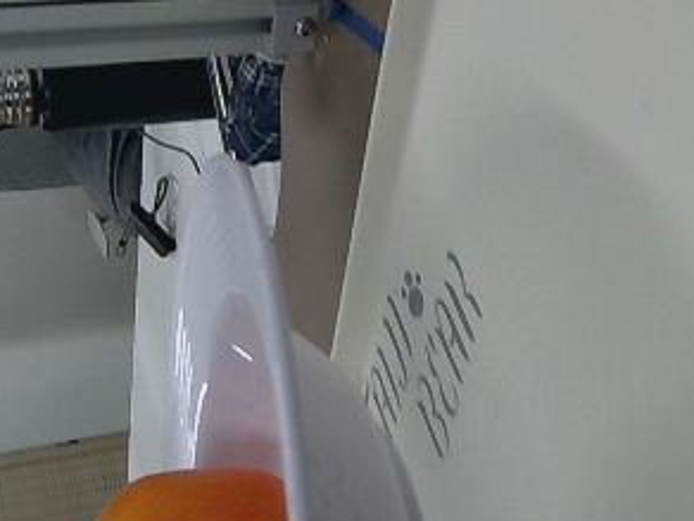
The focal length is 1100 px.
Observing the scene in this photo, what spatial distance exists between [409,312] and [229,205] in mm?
215

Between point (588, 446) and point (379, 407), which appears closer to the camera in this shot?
point (588, 446)

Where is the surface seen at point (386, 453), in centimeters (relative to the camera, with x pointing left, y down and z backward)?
(-0.6, 3.2, -18.8)

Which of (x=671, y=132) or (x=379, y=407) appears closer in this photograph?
(x=671, y=132)

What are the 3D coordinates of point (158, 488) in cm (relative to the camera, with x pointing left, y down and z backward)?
(3.4, 4.1, -20.1)

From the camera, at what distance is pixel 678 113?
0.296m

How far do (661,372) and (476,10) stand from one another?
0.455 feet

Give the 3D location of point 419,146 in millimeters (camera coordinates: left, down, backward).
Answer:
(-28, -45, -435)

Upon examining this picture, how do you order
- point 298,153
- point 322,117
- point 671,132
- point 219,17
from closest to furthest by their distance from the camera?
1. point 671,132
2. point 219,17
3. point 322,117
4. point 298,153

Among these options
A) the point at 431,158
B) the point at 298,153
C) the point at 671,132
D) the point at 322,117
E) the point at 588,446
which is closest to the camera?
the point at 671,132

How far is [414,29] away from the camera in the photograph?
41.7 cm

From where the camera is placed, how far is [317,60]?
519 millimetres

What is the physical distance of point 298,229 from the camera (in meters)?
0.577

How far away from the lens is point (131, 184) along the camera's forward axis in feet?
4.807

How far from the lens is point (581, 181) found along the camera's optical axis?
0.340 metres

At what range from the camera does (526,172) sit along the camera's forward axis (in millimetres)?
367

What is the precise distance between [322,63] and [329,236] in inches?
3.31

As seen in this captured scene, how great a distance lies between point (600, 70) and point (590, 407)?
4.08 inches

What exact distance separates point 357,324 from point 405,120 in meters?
0.109

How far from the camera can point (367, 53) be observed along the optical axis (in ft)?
1.529

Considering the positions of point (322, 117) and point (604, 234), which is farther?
point (322, 117)

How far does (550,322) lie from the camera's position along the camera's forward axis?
14.38 inches

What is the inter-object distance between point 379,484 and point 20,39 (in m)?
0.339
